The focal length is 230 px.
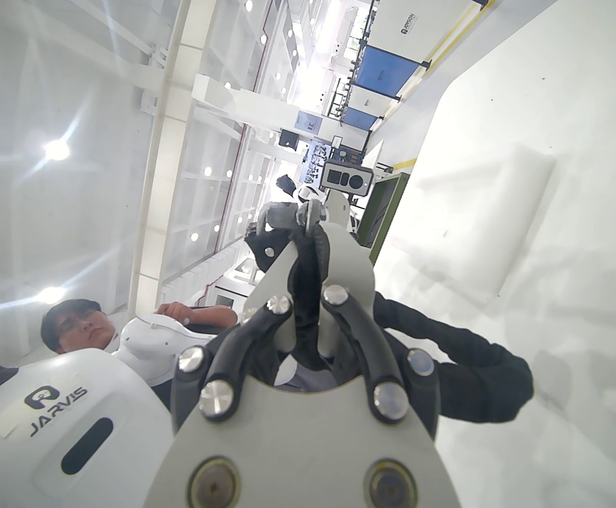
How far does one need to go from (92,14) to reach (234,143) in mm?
3114

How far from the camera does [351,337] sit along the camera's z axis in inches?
2.99

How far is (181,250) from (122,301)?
1380mm

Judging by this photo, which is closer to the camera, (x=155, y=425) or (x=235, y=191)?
(x=155, y=425)

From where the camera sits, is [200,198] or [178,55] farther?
[200,198]

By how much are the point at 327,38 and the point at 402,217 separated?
21.470ft

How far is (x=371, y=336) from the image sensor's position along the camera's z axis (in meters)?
0.073

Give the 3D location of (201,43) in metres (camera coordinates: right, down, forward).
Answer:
(-1.582, -3.036, 3.257)

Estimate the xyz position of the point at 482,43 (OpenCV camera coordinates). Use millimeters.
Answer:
(1523, -1761, 1832)

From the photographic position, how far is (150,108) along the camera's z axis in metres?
3.400

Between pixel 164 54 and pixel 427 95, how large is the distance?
3.886 meters

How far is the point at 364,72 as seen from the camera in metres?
3.589

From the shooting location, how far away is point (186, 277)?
4.916 m

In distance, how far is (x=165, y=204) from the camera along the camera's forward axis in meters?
3.772

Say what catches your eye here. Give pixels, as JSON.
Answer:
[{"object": "lock", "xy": [283, 215]}]

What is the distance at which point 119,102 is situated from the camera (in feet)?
9.737

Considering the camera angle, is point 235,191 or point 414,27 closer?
point 414,27

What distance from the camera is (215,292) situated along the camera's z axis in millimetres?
5490
